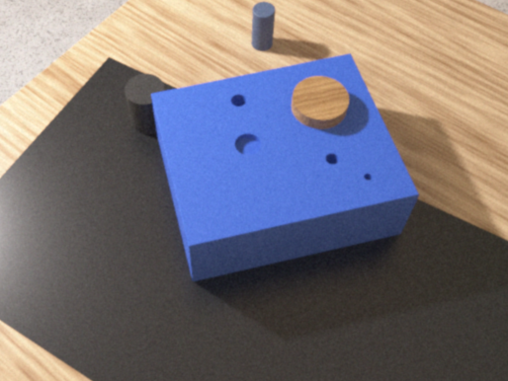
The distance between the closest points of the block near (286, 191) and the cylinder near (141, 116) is 0.4 centimeters.
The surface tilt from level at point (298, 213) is 0 deg.
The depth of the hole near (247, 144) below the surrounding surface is 0.5 centimeters.
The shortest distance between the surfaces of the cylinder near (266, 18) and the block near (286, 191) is 6.8 centimeters.
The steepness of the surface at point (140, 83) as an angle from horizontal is 0 deg.
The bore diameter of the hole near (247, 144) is 1.8 centimeters.
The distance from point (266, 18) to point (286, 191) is 17.8 centimeters.
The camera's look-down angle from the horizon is 59 deg.
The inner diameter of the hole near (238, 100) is 1.1 centimeters.
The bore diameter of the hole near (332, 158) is 0.9 centimeters.
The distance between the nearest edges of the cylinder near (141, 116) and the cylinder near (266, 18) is 10.2 centimeters.
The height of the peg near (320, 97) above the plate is 1.1 centimeters.
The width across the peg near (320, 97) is 4.0 centimeters.
